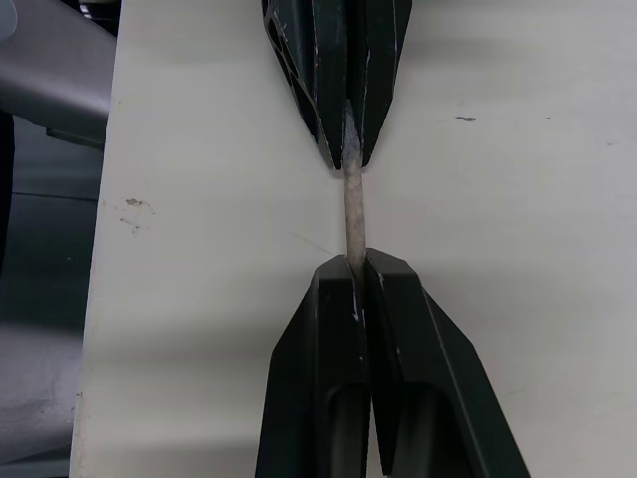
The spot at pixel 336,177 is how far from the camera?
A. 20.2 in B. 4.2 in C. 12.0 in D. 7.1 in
B
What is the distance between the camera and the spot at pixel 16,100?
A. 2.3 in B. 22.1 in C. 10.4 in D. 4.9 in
C
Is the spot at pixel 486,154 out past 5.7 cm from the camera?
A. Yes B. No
A
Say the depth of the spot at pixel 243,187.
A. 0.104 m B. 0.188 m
A
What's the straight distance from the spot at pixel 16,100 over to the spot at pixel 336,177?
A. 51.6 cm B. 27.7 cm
B
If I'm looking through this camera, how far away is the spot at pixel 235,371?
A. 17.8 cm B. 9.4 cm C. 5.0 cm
B
